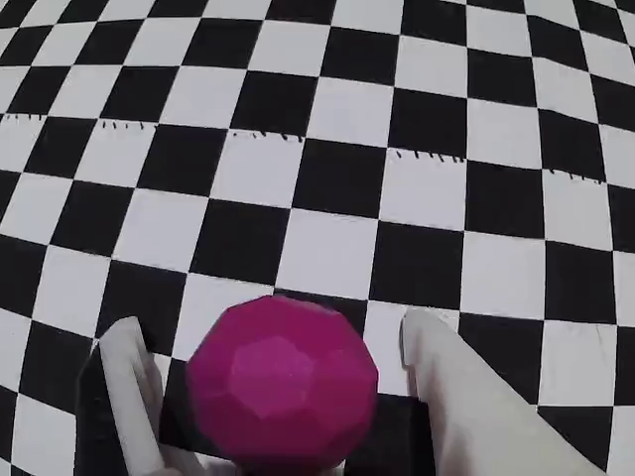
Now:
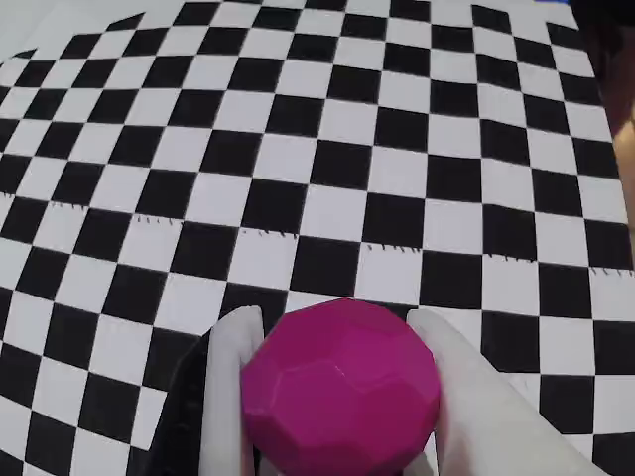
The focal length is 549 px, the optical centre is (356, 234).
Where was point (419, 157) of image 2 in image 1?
[457, 51]
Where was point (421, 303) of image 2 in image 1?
[467, 228]
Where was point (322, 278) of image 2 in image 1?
[336, 192]
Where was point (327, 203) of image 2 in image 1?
[343, 100]
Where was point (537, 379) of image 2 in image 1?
[613, 332]
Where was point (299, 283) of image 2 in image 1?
[304, 198]
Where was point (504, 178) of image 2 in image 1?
[560, 82]
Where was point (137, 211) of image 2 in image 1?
[102, 116]
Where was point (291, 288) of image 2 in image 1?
[293, 205]
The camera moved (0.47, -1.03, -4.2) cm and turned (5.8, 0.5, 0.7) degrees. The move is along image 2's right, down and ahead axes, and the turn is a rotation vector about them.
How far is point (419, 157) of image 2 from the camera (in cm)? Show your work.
Match in image 1: (457, 51)
Lens distortion: too large to triangulate
Estimated depth: about 19.4 cm
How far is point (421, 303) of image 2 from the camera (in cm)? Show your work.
Match in image 1: (467, 228)
Lens distortion: small
With the camera's turn undone = (467, 228) rotated by (-5.8, -0.5, -0.7) degrees = (463, 282)
Disparity in x = 463 - 421 = 42 px
Pixels from centre = 463 - 356 = 107 px
Depth = (focal length * move right - pixels from centre * move ahead) / disparity = (549 * 0.47 - 107 * (-4.2)) / 42 = (258.03 - (-449.4)) / 42 = 707.43 / 42 = 16.8 cm
